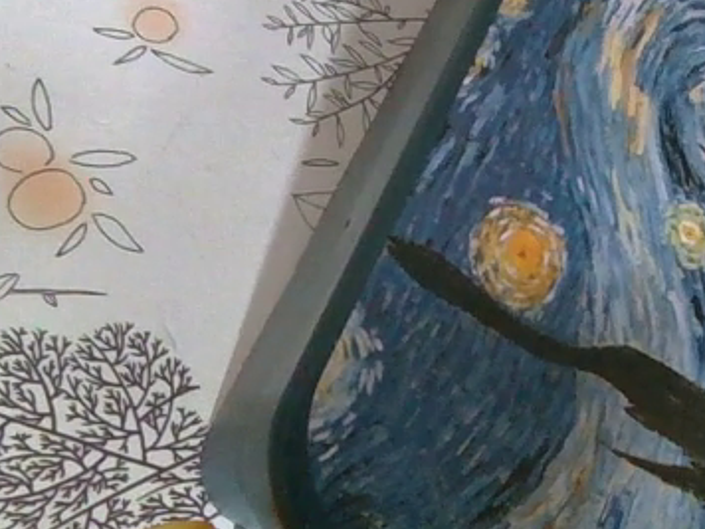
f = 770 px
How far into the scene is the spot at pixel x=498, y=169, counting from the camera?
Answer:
about 9.0 centimeters
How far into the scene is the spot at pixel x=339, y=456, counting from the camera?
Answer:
about 8.0 centimeters
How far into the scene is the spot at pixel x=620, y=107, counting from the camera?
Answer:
about 9.9 centimeters
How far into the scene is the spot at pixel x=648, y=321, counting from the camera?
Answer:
about 9.2 centimeters
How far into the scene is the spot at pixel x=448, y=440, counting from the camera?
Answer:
about 8.3 centimeters
